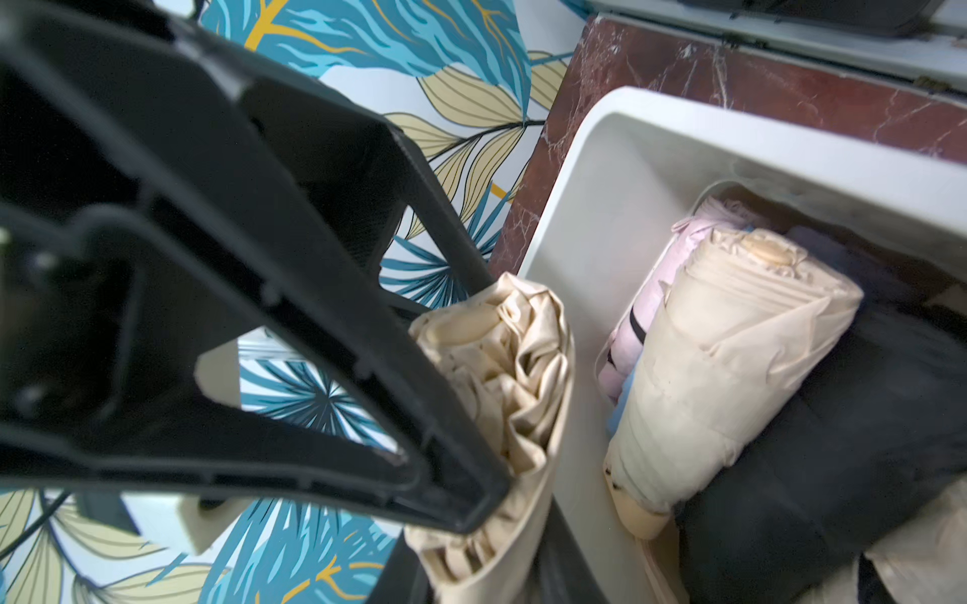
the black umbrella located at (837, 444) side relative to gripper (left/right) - right
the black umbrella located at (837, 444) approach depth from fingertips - 0.025 metres
